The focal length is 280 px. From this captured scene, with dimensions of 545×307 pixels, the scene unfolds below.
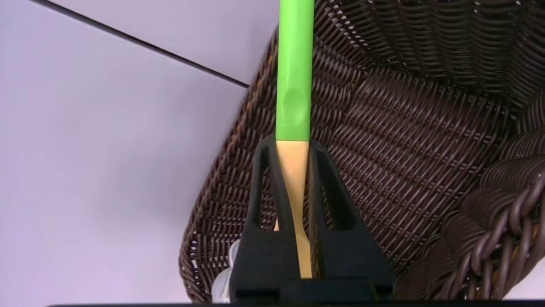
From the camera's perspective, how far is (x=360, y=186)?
0.823 ft

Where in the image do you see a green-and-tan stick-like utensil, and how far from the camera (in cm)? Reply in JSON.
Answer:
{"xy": [294, 85], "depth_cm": 12.2}

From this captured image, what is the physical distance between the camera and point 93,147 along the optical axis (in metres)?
0.196

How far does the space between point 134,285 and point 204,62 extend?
24.9cm

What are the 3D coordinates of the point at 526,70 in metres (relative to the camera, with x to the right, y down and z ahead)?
(0.137, -0.046, 0.147)

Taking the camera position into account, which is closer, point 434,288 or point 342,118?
point 434,288

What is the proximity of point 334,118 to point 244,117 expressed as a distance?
9.4cm

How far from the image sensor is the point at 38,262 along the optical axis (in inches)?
8.70

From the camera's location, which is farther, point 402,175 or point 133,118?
point 402,175

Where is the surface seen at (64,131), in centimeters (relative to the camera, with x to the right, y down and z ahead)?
(-13.8, -1.6, 18.0)

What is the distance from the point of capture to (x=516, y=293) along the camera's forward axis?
0.173 metres

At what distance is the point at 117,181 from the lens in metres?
0.219

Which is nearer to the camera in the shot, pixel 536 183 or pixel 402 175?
pixel 536 183

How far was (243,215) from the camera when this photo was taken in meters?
0.287

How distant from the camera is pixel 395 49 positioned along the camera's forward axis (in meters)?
0.219

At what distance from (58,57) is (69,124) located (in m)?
0.043

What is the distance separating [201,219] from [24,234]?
13.1cm

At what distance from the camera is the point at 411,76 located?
231 mm
